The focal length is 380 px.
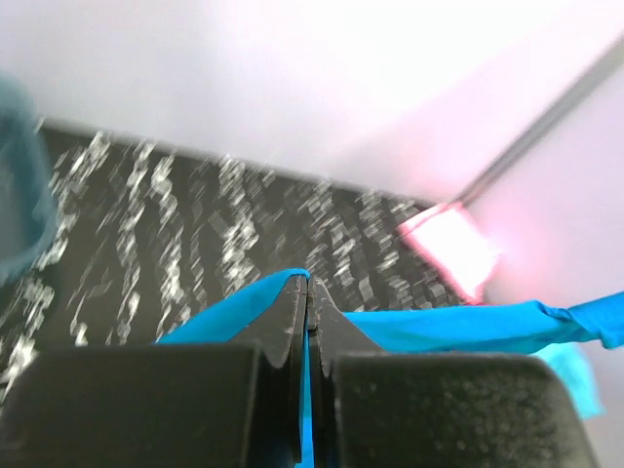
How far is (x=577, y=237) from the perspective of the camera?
78.1cm

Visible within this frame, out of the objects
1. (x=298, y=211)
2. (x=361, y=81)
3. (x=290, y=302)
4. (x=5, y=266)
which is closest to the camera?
(x=290, y=302)

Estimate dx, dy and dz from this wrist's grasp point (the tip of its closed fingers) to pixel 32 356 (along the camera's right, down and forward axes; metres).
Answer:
(-0.315, 0.115, 0.275)

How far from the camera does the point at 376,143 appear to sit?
83.2cm

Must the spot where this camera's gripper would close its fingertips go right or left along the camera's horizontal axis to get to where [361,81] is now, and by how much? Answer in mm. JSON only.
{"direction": "right", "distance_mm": 89}

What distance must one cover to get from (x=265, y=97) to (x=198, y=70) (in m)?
0.124

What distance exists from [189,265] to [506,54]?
689 millimetres

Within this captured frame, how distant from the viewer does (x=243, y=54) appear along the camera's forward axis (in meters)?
0.609

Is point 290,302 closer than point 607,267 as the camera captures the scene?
Yes

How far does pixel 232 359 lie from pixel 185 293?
55.8cm

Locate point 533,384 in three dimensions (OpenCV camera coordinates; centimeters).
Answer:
(1.9, 1.3, 3.3)

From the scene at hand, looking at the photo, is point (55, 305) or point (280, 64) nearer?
point (55, 305)

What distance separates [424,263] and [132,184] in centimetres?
62.5

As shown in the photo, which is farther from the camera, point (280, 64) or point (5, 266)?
point (280, 64)

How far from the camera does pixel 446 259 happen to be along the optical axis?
34.67 inches

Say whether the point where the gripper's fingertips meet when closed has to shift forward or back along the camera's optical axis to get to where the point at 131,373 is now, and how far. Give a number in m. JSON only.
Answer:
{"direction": "back", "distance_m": 0.116}

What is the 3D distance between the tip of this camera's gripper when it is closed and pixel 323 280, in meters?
0.552

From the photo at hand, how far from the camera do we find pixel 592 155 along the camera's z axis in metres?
0.773

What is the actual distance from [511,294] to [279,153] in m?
0.632

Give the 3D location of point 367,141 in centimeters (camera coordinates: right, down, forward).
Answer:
(11.6, -20.7, 82.1)

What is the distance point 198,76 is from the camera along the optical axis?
0.624m

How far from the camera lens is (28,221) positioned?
0.518m

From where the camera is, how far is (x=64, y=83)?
59.0cm

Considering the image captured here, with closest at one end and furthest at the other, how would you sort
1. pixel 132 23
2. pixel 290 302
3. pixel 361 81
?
pixel 290 302 < pixel 132 23 < pixel 361 81

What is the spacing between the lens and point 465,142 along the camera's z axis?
2.900 ft

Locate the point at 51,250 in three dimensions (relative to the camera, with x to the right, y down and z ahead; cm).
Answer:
(-35.3, 1.7, 50.7)

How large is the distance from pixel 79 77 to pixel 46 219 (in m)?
0.269
